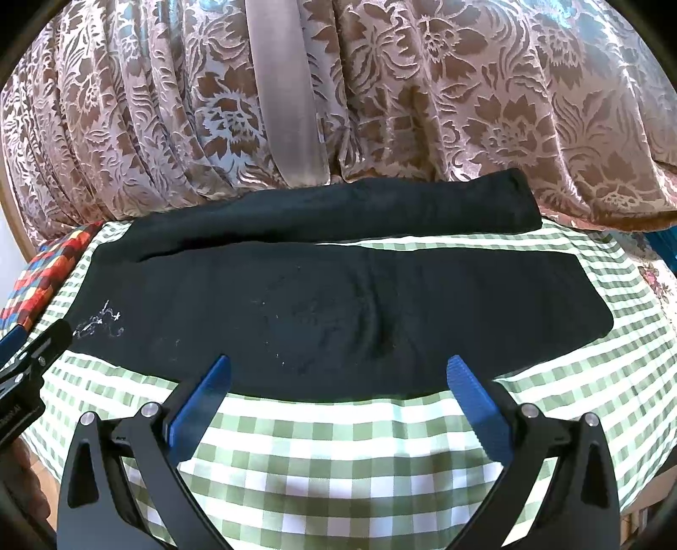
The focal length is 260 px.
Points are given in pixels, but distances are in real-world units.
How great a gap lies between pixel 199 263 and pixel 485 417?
33.6 cm

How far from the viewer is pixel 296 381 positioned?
0.188 meters

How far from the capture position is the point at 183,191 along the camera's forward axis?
45.6 centimetres

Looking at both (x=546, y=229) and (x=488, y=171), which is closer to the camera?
(x=546, y=229)

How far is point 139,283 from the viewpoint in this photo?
11.29 inches

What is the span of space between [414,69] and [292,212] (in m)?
0.275

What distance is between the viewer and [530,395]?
162 millimetres

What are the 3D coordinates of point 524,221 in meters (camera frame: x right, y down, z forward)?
(0.294, -0.099, 0.326)

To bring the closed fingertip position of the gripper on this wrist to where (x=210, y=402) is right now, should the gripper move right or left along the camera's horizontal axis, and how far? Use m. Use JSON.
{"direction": "left", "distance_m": 0.051}

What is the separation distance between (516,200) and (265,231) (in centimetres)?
39.0

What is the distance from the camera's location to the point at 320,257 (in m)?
0.290

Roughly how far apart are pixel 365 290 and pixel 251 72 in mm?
378

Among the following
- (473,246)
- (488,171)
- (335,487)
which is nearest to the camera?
(335,487)

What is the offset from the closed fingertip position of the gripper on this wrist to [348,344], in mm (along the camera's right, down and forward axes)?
(7, 13, 80)

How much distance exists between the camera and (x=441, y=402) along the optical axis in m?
0.168

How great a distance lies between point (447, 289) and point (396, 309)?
0.062m

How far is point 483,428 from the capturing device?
0.231 ft

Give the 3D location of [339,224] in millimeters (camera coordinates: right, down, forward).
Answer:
(1, -75, 328)

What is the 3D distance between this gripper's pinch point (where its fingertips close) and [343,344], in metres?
0.080

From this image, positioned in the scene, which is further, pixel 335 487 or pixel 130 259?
pixel 130 259

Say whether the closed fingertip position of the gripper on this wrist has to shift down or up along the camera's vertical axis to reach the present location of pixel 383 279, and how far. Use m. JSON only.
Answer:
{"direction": "up", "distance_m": 0.041}

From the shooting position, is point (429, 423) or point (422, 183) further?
point (422, 183)

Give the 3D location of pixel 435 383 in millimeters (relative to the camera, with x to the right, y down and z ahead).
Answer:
(76, 78, 183)

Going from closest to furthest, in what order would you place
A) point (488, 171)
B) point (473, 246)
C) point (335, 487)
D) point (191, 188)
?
point (335, 487)
point (473, 246)
point (488, 171)
point (191, 188)

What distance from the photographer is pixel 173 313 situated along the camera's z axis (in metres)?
0.243

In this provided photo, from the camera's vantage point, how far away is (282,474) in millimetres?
136

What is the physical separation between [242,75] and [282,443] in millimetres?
476
